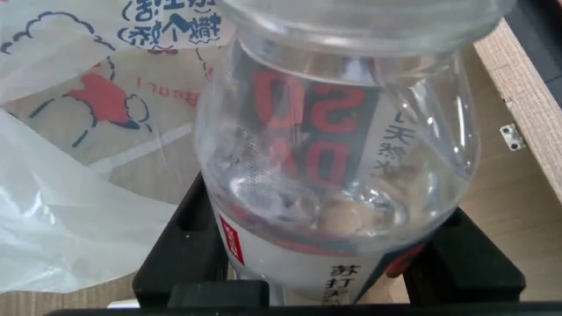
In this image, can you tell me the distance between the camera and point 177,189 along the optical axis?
26.7cm

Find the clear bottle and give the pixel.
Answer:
(342, 150)

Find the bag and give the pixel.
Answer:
(88, 132)
